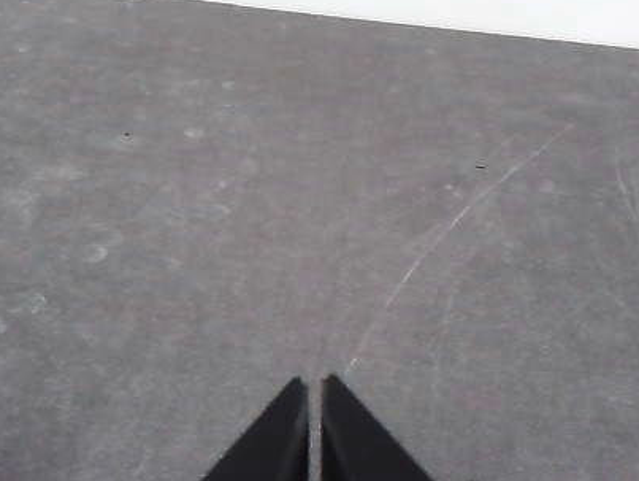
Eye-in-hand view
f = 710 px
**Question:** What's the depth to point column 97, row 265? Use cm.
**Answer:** Maybe 33.3 cm.

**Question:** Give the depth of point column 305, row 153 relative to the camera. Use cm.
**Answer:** Around 45.4 cm.

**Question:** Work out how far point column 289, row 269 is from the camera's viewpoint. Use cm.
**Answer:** About 35.0 cm from the camera.

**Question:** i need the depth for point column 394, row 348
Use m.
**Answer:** About 0.312 m.

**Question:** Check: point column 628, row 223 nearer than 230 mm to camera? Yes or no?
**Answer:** No

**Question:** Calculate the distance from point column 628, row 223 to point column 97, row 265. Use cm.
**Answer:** Just about 30.5 cm.

